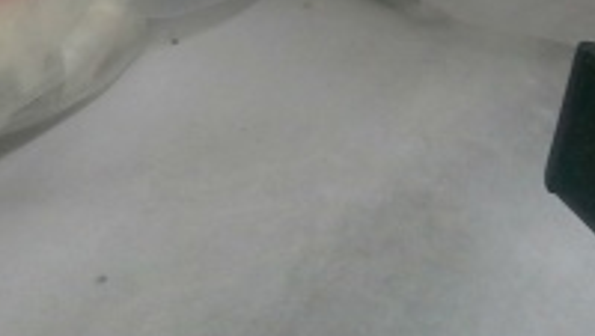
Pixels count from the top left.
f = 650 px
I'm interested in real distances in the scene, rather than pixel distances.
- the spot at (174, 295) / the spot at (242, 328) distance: 1.7 centimeters
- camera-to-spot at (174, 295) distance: 14.5 centimeters
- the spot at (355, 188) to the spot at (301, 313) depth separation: 2.3 centimeters
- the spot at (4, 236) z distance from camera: 14.6 centimeters
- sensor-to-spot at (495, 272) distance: 16.3 centimeters
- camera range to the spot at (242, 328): 14.3 centimeters
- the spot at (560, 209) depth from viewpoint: 17.7 centimeters
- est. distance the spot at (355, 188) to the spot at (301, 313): 3.8 centimeters
